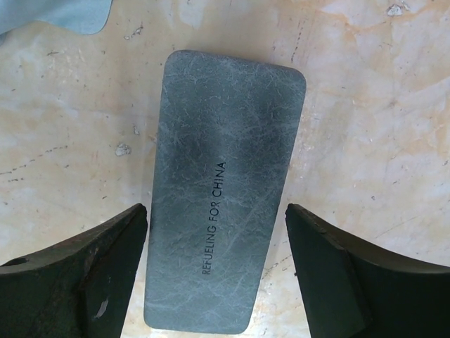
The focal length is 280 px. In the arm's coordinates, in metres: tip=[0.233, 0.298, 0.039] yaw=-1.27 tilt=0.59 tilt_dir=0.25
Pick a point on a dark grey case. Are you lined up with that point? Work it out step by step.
Dark grey case: pixel (230, 114)
Spot straight below the gripper: (218, 208)
Error right in the image: about 0.005 m
Error up in the image: about 0.051 m
Image right, in the arm's axes = (cos(yaw), sin(yaw)) = (cos(-1.27), sin(-1.27)) = (0.296, -0.955)
Image up, in the arm's axes = (-sin(yaw), cos(yaw)) = (0.955, 0.296)
Move = error right * image right + error up * image up = 0.005 * (0.296, -0.955) + 0.051 * (0.955, 0.296) = (0.050, 0.010) m
Target = tip + move = (0.233, 0.298) + (0.050, 0.010) = (0.283, 0.308) m
Length of the move = sqrt(0.050^2 + 0.010^2) = 0.051 m
Lined up (within 0.02 m)? 0.051 >= 0.02, so no
